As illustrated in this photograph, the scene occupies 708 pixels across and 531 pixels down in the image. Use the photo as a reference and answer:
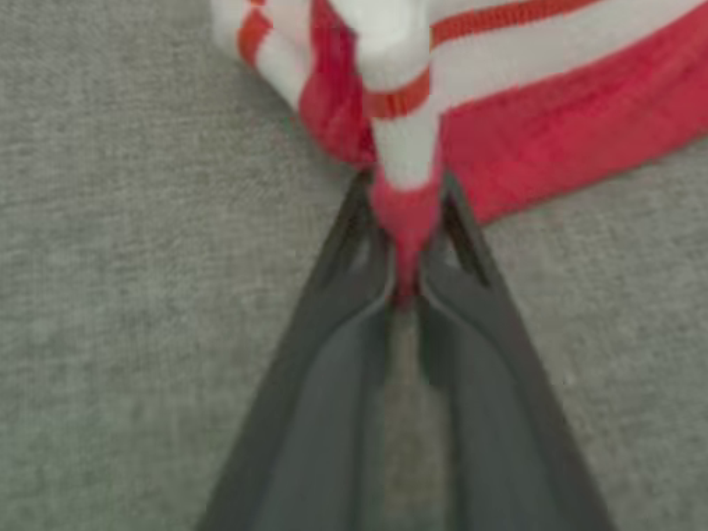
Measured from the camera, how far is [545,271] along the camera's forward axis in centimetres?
9.8

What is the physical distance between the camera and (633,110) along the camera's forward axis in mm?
104

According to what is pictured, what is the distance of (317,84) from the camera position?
0.312 feet

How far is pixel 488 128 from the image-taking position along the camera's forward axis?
0.100m

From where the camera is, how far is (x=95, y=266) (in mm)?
96

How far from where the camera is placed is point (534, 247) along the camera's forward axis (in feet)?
0.327

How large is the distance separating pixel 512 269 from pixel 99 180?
0.061 m

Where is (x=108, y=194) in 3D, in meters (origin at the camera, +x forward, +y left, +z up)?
(0.100, 0.036, 0.010)

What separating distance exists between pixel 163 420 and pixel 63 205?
0.112ft

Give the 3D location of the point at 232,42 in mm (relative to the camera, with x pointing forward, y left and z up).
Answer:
(103, 19, 35)

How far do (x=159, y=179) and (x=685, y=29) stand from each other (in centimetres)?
8.8

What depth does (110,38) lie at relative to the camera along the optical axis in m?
0.109

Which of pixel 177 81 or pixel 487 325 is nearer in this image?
pixel 487 325

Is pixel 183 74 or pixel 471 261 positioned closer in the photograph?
pixel 471 261

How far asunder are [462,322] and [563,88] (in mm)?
47

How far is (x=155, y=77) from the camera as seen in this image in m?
0.106

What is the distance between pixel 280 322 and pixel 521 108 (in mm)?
48

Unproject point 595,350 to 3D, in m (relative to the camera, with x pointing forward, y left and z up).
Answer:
(0.095, -0.033, -0.012)

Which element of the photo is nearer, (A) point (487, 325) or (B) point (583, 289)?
(A) point (487, 325)

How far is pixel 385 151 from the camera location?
0.279 feet

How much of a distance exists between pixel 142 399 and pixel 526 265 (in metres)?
0.055
